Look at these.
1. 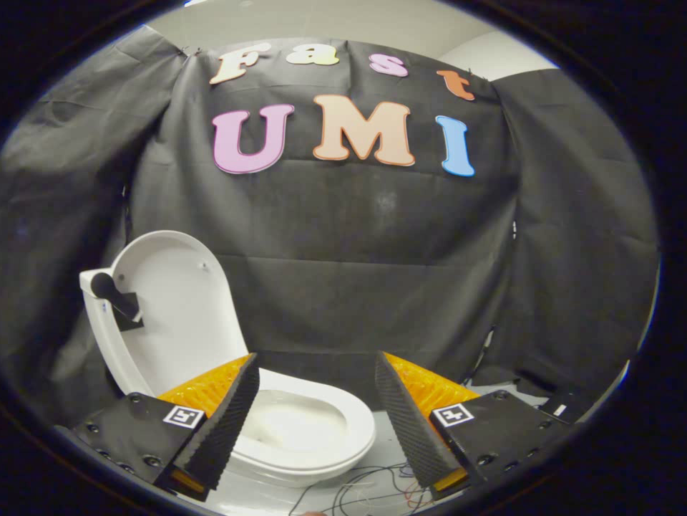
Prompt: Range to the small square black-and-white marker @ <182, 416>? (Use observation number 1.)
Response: Approximately 2.1 in.

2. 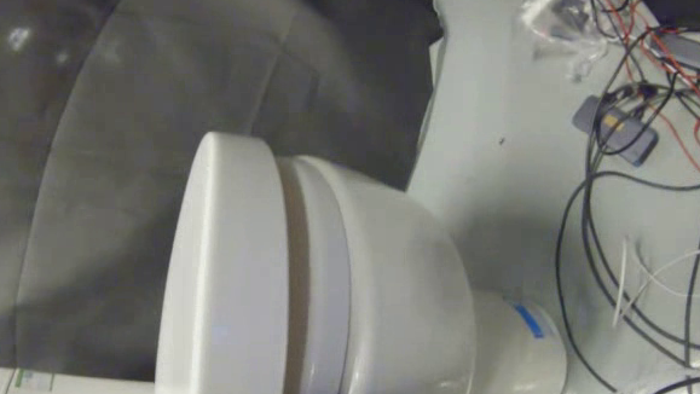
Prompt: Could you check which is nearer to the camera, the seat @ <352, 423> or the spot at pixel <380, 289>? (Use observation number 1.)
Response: The seat @ <352, 423>.

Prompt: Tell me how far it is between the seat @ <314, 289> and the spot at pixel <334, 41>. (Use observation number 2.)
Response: Approximately 28.6 in.

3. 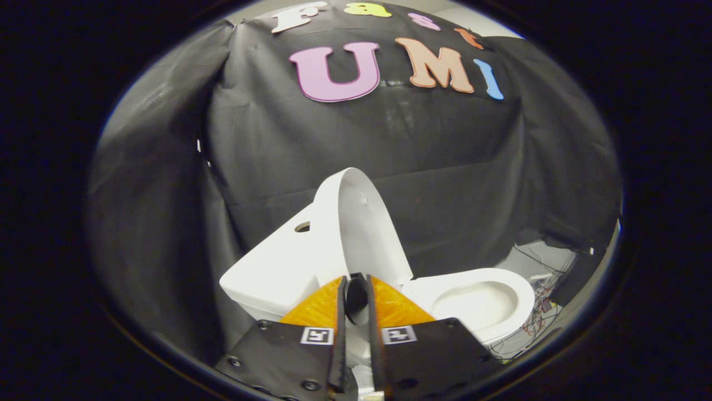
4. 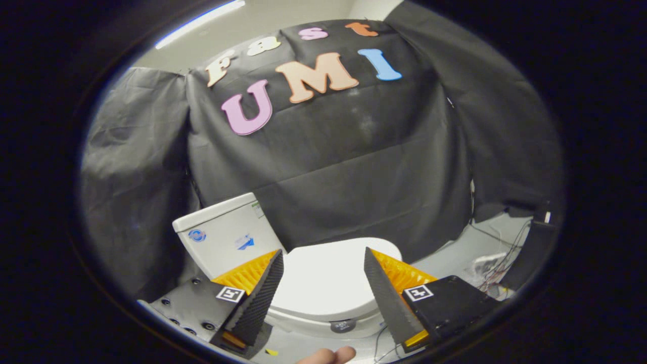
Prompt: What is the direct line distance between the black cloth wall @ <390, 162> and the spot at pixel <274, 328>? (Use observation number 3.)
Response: Approximately 24.0 in.

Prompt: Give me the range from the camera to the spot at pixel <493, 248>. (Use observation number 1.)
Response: Approximately 34.8 in.

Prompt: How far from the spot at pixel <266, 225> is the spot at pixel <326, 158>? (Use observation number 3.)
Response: Approximately 12.8 in.

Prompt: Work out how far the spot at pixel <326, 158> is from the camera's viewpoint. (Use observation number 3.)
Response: Approximately 21.7 in.

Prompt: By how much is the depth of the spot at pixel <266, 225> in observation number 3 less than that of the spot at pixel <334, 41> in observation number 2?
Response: 8.1 in.

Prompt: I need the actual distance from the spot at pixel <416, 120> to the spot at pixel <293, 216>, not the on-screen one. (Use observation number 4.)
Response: Approximately 34.1 in.

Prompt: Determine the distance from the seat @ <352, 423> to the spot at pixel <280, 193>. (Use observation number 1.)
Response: Approximately 29.2 in.

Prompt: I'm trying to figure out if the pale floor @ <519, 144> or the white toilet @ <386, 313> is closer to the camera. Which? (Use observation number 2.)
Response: The white toilet.

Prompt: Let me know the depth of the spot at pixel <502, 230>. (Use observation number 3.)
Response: Approximately 31.7 in.

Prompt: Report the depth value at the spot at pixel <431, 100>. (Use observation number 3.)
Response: Approximately 20.9 in.

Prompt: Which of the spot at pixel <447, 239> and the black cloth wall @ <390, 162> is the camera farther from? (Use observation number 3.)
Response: The spot at pixel <447, 239>.

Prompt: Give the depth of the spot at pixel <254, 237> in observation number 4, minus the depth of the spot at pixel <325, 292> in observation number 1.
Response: -10.3 in.

